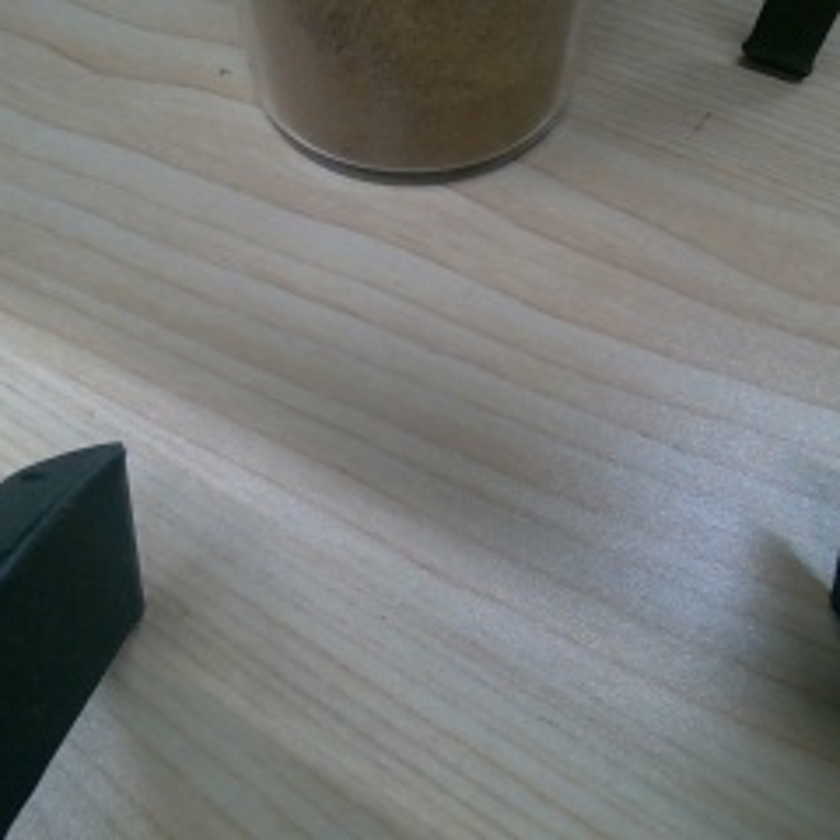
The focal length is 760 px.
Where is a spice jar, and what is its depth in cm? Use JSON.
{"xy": [414, 82], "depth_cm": 9.9}
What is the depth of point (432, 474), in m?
0.092
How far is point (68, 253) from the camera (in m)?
0.108
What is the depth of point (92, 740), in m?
0.079
